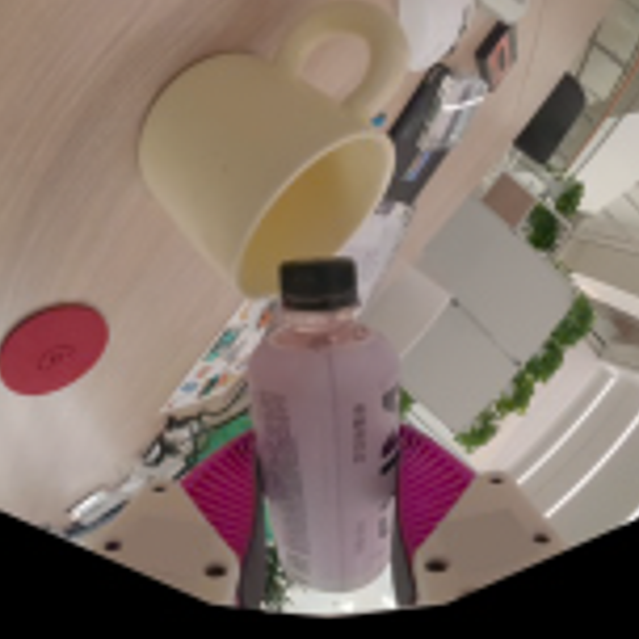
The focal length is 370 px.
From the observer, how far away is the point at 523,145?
3.781 feet

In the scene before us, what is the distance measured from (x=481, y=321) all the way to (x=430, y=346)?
0.456 metres

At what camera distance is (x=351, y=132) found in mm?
121

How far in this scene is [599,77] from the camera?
8.287 ft

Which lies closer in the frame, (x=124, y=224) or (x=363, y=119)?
(x=363, y=119)

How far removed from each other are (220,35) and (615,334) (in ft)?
26.664

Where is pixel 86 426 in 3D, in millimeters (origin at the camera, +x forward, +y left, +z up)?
(298, 230, -112)

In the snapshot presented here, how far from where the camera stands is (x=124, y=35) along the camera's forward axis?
0.092 m

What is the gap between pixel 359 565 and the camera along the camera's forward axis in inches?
4.96

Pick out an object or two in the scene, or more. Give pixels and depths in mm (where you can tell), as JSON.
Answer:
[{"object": "clear plastic bottle", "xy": [325, 447]}, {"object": "cream-coloured cup", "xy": [266, 166], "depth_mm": 112}, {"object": "table", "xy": [27, 195], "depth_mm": 113}, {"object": "red round disc", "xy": [48, 351], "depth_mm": 187}]

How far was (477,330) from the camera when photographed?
273.8 cm

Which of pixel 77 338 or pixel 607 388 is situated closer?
pixel 77 338

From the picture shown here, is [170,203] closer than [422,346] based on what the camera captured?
Yes

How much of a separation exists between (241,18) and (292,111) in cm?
6.9

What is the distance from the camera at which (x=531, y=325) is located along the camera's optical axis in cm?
259.4

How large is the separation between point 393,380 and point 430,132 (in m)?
0.317

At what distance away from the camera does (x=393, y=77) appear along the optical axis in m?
0.126

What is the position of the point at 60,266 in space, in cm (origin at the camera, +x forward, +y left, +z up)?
(15.9, 13.9, 2.4)
